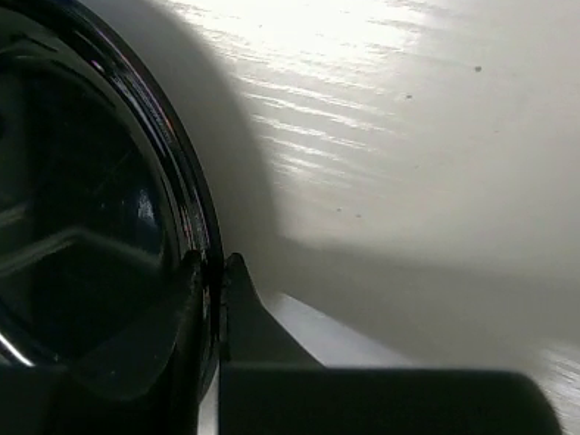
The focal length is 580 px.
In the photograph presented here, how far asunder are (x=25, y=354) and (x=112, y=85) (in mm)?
108

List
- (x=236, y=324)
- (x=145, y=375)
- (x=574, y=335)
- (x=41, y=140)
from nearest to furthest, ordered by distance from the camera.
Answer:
(x=145, y=375) < (x=236, y=324) < (x=574, y=335) < (x=41, y=140)

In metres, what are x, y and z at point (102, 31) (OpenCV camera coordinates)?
(-0.046, -0.046, 0.136)

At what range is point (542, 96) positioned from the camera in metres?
0.107

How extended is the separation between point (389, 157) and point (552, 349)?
0.050m

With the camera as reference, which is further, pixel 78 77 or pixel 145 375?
pixel 78 77

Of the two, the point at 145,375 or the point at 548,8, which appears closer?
the point at 145,375

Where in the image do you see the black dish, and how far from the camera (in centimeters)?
[36, 196], 17.2 centimeters

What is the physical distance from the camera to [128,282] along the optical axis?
6.47 inches

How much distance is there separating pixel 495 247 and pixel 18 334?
0.158 m

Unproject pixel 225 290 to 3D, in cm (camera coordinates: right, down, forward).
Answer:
(-1.3, 1.5, 11.8)

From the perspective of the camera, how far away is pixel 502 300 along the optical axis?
12.3cm

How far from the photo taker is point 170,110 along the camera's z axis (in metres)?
0.137

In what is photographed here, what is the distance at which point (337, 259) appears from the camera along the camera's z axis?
137mm

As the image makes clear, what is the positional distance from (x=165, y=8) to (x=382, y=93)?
0.189 feet

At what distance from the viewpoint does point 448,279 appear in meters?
0.126

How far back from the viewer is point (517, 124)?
11.1 centimetres

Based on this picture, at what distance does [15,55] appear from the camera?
155mm
